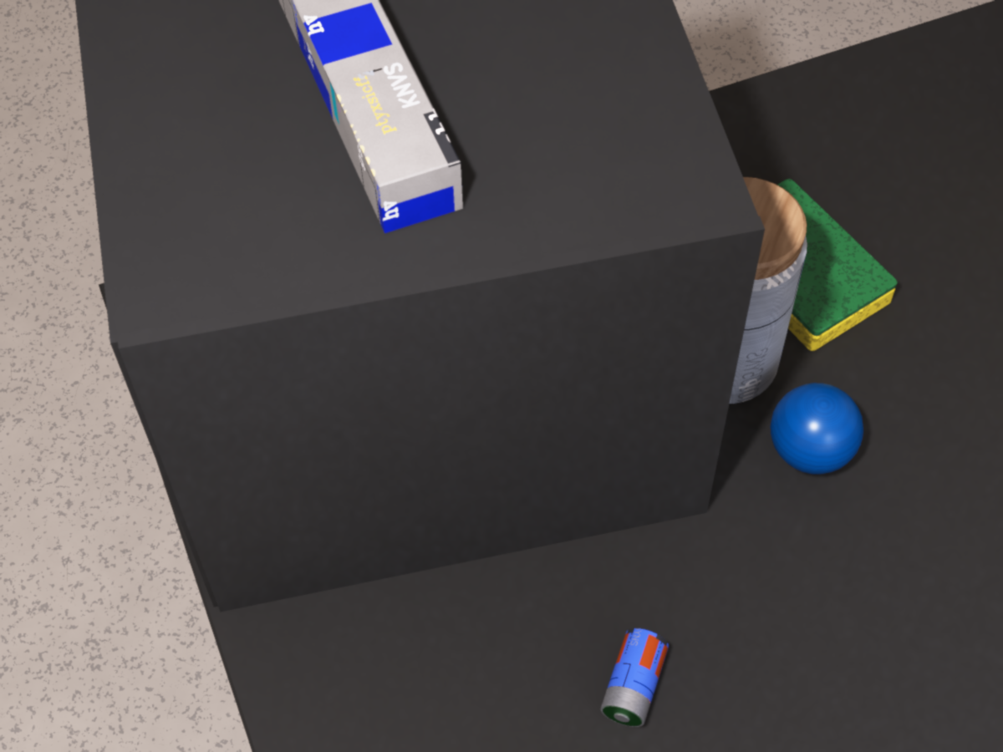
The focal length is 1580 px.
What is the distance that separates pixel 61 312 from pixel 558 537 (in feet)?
3.34

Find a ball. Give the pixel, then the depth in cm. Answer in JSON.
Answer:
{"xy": [817, 428], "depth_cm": 95.3}

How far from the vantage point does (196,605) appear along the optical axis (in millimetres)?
1609

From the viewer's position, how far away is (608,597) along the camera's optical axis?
3.120ft

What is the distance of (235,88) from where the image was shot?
2.617 ft

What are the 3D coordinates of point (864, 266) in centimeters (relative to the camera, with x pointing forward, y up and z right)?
(105.4, 7.3, 24.3)

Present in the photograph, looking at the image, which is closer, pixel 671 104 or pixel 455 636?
pixel 671 104

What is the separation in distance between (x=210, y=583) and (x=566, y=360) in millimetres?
266

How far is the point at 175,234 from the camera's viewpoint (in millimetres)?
747

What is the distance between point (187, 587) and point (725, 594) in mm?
815

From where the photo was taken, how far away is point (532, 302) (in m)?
0.75

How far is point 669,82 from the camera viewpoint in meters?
0.80

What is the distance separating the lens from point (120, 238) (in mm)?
746

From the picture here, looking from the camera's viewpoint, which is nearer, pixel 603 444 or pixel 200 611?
pixel 603 444

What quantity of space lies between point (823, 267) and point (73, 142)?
1.19 m

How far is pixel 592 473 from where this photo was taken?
906mm

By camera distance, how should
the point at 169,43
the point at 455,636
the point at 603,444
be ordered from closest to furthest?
the point at 169,43 < the point at 603,444 < the point at 455,636

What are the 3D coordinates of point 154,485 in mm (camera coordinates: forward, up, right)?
(1686, -117, -371)
